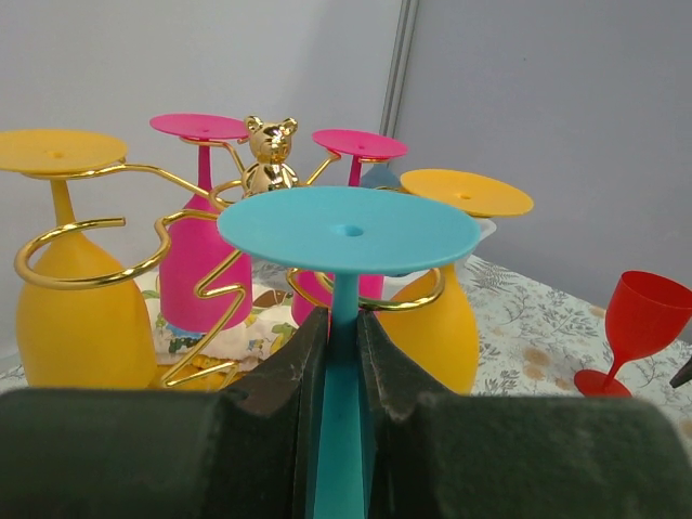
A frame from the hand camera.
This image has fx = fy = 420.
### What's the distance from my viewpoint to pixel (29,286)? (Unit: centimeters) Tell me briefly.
In this image, the depth of pixel (29,286) is roughly 25 cm.

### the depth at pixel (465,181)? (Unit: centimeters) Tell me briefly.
The estimated depth of pixel (465,181) from the camera is 25 cm.

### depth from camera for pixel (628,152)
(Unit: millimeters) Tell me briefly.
From where the picture was taken, pixel (628,152) is about 722 mm away.

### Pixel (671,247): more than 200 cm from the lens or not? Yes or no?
No.

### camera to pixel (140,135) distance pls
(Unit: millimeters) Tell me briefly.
Pixel (140,135) has a depth from the camera of 525 mm.

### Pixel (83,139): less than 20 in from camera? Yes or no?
Yes.

